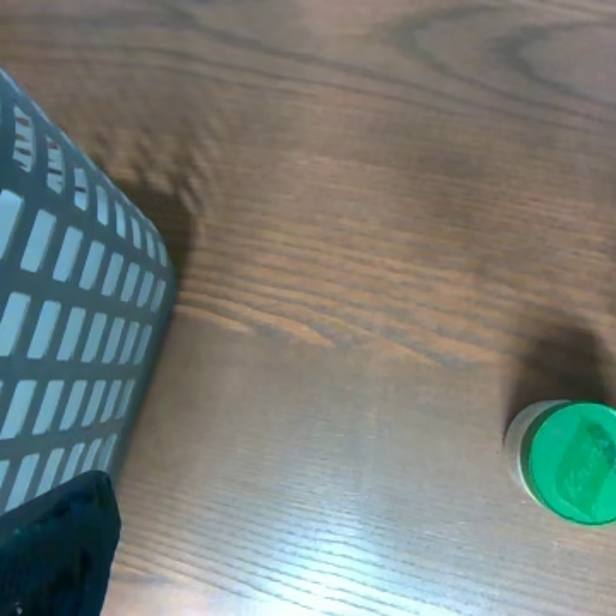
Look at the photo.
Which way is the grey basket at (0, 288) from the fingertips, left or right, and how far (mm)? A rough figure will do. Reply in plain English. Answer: 141 millimeters left to line up with the grey basket at (0, 288).
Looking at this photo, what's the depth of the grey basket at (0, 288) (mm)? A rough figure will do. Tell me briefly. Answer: About 209 millimeters.
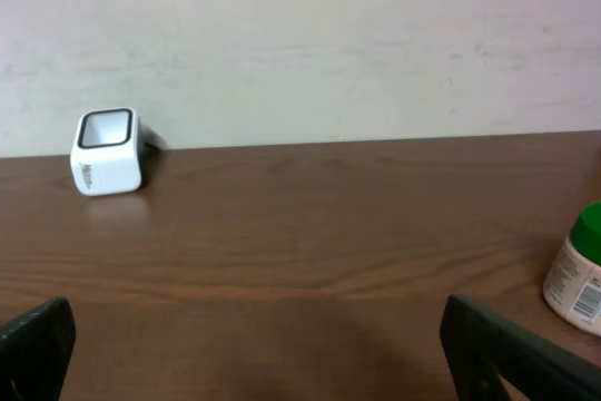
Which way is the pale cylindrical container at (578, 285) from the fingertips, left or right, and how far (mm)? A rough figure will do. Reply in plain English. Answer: 237 millimeters right to line up with the pale cylindrical container at (578, 285).
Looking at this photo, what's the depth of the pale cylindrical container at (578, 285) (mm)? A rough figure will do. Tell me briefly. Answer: About 263 millimeters.
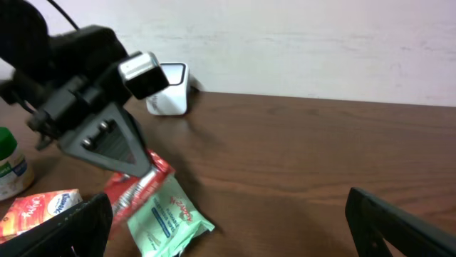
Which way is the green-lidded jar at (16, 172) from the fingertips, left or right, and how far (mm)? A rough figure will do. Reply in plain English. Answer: 287 millimeters left to line up with the green-lidded jar at (16, 172).
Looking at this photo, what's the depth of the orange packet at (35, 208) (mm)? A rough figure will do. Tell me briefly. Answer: About 271 millimeters.
